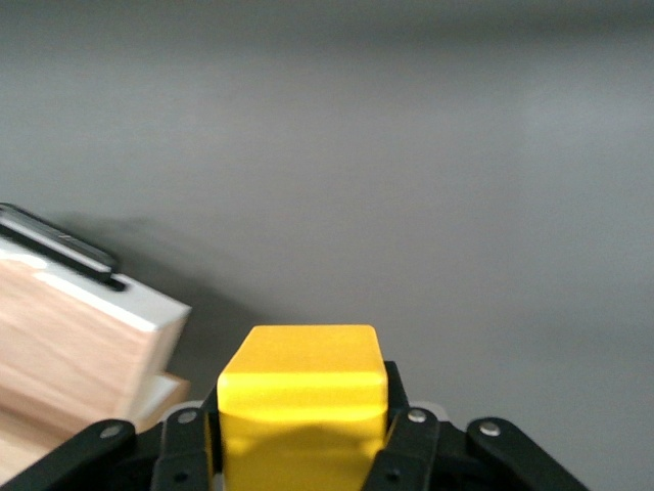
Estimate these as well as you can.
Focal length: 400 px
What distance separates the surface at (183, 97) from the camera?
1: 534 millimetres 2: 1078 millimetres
1
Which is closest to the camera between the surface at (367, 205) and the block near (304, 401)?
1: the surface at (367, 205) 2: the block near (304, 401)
2
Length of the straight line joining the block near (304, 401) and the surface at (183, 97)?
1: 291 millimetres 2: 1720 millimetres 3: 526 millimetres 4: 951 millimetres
3
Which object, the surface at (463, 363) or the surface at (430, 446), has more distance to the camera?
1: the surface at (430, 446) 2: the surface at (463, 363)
2
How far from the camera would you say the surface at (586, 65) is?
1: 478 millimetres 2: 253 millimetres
1
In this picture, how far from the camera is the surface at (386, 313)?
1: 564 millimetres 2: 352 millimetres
1
